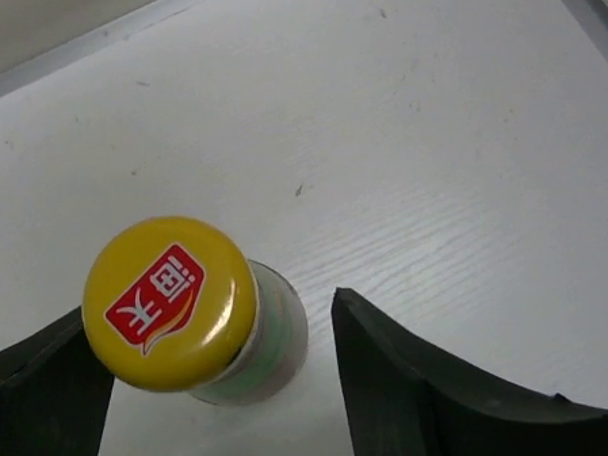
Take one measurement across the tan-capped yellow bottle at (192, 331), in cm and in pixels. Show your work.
True size ~ 3.1 cm
Edge pixels: (181, 390), (214, 227)
Size in the image = sqrt((214 - 181)**2 + (390 - 227)**2) = 166 px
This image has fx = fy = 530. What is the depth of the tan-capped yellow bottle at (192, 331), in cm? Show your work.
Depth = focal length * true size / size in the image = 530 * 3.1 / 166 = 9.9 cm
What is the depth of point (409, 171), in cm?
29.4
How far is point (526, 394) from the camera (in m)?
0.075
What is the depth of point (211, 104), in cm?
31.7
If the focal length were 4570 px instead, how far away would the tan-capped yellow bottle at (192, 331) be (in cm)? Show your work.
Depth = focal length * true size / size in the image = 4570 * 3.1 / 166 = 85.3 cm
